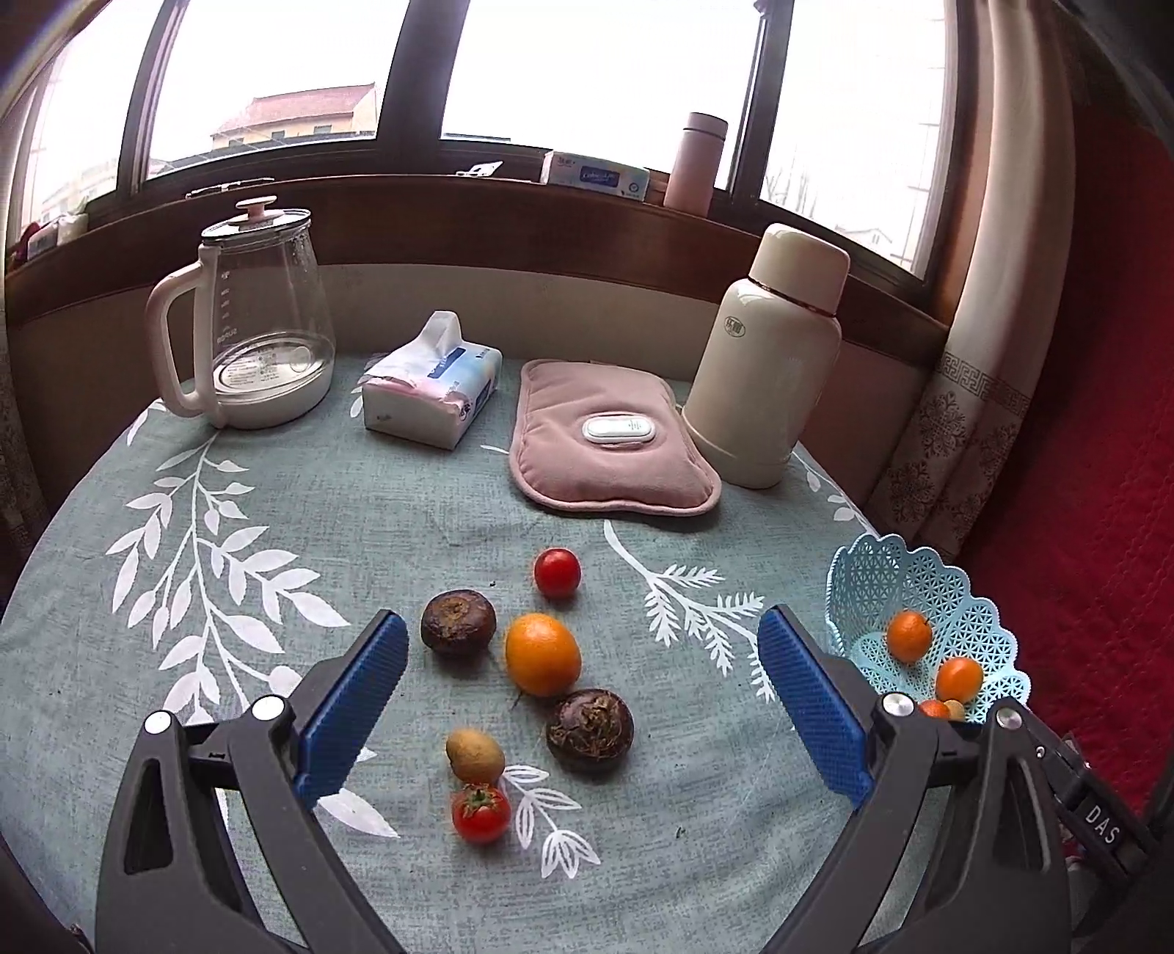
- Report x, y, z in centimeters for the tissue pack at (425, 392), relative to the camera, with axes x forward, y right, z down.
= (34.8, -12.7, -7.5)
